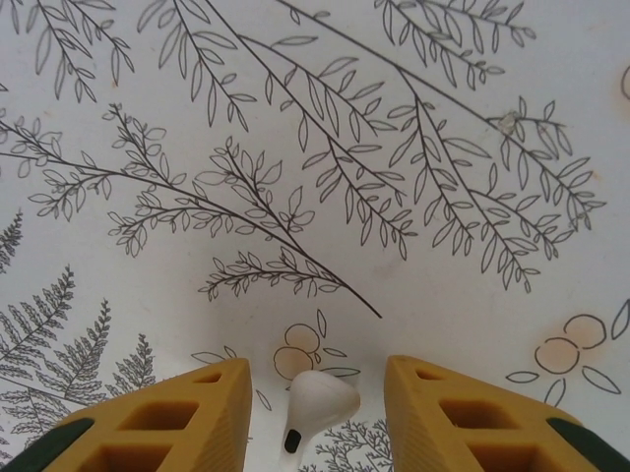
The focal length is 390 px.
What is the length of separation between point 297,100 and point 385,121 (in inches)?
0.74

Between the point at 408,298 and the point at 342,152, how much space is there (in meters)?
0.036

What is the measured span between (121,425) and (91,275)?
0.049m

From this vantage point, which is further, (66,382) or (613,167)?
(66,382)

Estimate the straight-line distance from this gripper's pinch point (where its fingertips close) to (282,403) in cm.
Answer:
1.6

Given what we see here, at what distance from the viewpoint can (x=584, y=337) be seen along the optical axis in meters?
0.086

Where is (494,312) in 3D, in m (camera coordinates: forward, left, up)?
(0.087, -0.040, -0.017)

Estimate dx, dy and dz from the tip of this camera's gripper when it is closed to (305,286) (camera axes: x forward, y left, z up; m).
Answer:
(-0.002, 0.003, 0.022)

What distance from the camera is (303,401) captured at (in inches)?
3.56

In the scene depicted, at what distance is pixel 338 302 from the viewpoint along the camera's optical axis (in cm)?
9.2

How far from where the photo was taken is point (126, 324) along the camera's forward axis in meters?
0.101

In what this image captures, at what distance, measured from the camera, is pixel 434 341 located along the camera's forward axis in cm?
9.1

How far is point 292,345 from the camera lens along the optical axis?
3.78 inches

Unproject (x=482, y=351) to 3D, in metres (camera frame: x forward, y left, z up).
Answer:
(0.090, -0.039, -0.027)

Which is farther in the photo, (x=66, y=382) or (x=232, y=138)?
(x=66, y=382)

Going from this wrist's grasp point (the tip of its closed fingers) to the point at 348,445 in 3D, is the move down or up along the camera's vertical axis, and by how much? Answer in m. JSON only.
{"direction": "down", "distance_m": 0.021}

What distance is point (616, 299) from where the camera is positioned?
0.083 meters

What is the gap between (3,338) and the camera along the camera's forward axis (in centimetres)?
10.8

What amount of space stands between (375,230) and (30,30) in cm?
8.8

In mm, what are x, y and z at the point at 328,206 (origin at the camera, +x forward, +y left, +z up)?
(86, -3, 6)

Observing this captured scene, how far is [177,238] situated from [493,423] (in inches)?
3.04

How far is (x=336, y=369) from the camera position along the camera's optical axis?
9.6cm

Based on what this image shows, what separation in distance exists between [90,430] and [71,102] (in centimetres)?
7.0

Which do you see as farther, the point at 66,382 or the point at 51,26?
the point at 66,382

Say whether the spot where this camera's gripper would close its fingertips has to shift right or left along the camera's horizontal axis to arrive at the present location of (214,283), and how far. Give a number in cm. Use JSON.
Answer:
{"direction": "left", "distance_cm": 2.5}
